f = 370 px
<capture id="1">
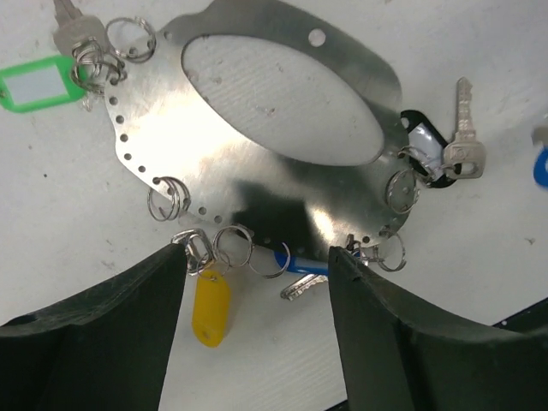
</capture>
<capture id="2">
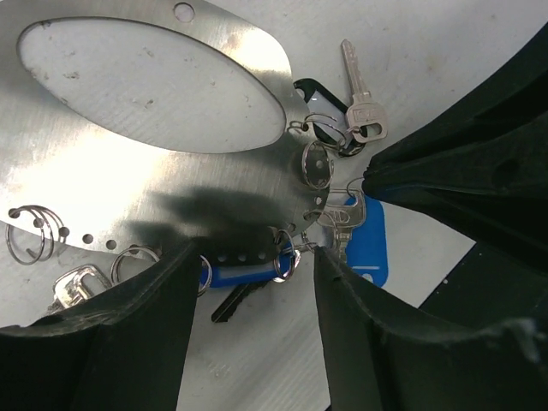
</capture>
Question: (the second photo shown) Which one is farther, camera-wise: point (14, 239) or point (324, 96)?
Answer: point (324, 96)

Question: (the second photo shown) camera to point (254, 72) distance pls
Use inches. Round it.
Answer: ~7 in

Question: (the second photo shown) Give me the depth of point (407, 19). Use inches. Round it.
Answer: ~8 in

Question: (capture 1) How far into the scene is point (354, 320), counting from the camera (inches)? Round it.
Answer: ~4 in

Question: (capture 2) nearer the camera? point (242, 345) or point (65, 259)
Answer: point (65, 259)

